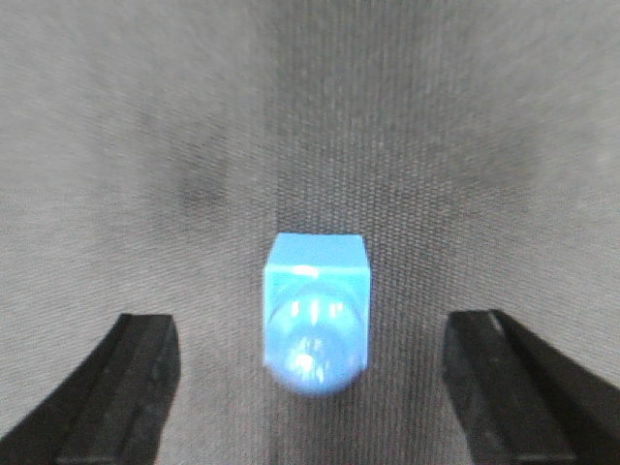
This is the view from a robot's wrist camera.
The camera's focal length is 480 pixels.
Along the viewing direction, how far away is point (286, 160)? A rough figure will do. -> about 16 cm
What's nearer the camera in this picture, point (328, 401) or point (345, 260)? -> point (345, 260)
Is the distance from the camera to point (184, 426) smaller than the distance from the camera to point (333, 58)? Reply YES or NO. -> NO
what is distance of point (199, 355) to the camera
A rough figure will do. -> about 17 cm
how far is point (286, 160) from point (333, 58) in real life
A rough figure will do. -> about 4 cm
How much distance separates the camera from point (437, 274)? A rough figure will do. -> about 16 cm
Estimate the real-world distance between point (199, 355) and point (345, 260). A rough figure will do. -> about 7 cm
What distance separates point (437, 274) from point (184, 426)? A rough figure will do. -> about 11 cm
